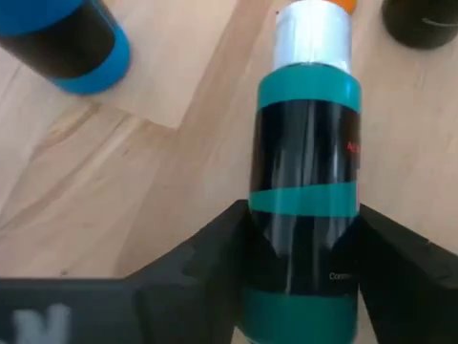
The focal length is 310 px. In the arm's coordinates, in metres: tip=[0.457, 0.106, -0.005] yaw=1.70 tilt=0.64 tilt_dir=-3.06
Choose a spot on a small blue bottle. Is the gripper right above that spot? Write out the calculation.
Small blue bottle: pixel (62, 34)
Going straight down, the gripper lands at: (303, 226)
Error right in the image ≈ -0.073 m
Error up in the image ≈ 0.052 m
Image right, in the arm's axes = (cos(yaw), sin(yaw)) = (cos(1.70), sin(1.70)) = (-0.129, 0.992)
Image up, in the arm's axes = (-sin(yaw), cos(yaw)) = (-0.992, -0.129)
Move = error right · image right + error up · image up = -0.073 · (-0.129, 0.992) + 0.052 · (-0.992, -0.129) = (-0.042, -0.079) m
Target = tip + move = (0.457, 0.106) + (-0.042, -0.079) = (0.415, 0.027) m
Length of the move = √((-0.042)² + (-0.079)²) = 0.089 m
Lined up (within 0.02 m)? 0.089 ≥ 0.02, so no
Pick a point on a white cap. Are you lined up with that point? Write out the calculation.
White cap: pixel (312, 22)
Going straight down, the gripper lands at: (303, 226)
Error right in the image ≈ 0.001 m
Error up in the image ≈ 0.058 m
Image right, in the arm's axes = (cos(yaw), sin(yaw)) = (cos(1.70), sin(1.70)) = (-0.129, 0.992)
Image up, in the arm's axes = (-sin(yaw), cos(yaw)) = (-0.992, -0.129)
Move = error right · image right + error up · image up = 0.001 · (-0.129, 0.992) + 0.058 · (-0.992, -0.129) = (-0.058, -0.006) m
Target = tip + move = (0.457, 0.106) + (-0.058, -0.006) = (0.399, 0.100) m
Length of the move = √((-0.058)² + (-0.006)²) = 0.058 m
Lined up (within 0.02 m)? 0.058 ≥ 0.02, so no
